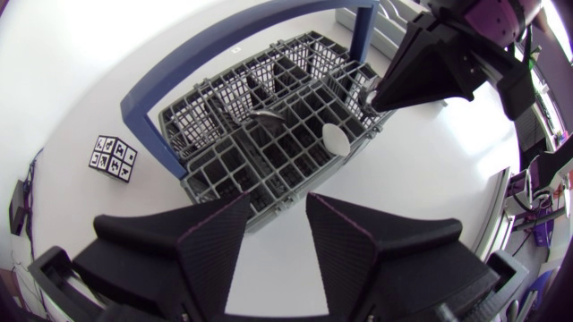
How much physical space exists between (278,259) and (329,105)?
195mm

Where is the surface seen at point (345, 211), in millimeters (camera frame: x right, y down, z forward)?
(25, 24, 69)

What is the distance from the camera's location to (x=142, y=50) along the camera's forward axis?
0.433 meters

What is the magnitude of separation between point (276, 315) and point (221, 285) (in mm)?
212

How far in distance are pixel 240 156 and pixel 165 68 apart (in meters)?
0.096

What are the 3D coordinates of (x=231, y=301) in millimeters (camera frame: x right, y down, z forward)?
(-62, 207, 206)

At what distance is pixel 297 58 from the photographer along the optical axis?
0.220 m

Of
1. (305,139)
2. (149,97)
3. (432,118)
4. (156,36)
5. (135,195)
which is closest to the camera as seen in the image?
(149,97)

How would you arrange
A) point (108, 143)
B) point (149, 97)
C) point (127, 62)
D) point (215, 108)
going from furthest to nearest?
1. point (127, 62)
2. point (108, 143)
3. point (215, 108)
4. point (149, 97)

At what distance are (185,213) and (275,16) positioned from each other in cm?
10.1

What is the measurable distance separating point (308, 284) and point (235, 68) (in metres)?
0.276

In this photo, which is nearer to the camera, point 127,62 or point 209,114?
point 209,114

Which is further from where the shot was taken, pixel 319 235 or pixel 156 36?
pixel 156 36

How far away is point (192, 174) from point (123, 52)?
550mm

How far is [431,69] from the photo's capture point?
9.2 centimetres

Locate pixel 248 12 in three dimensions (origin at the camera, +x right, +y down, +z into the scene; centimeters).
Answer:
(-1.6, -7.0, 9.0)

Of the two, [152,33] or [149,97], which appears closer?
[149,97]

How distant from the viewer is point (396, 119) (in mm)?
311

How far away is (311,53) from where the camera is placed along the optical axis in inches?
8.58

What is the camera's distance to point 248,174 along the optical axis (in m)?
0.164

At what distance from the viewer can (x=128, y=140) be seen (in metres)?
0.312

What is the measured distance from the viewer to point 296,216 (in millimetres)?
254

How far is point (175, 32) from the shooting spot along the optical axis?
452 millimetres
